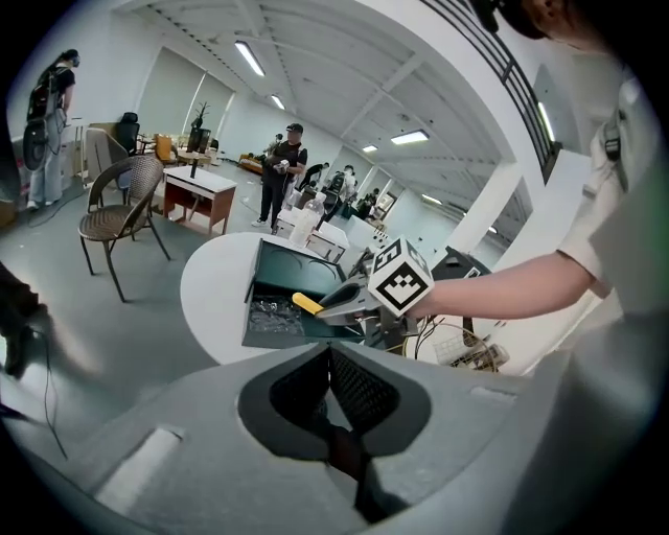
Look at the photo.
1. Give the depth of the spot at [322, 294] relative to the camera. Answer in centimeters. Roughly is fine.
Around 35 cm.
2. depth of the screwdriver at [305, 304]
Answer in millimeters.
Somewhere near 272 mm.
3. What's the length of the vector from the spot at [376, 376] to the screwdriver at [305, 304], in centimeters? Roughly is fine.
Around 22 cm, point to point.
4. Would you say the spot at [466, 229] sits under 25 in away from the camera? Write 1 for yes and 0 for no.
0
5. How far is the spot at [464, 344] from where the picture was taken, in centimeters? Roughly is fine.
Approximately 89 cm.
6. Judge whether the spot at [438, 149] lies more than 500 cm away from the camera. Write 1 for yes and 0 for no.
0
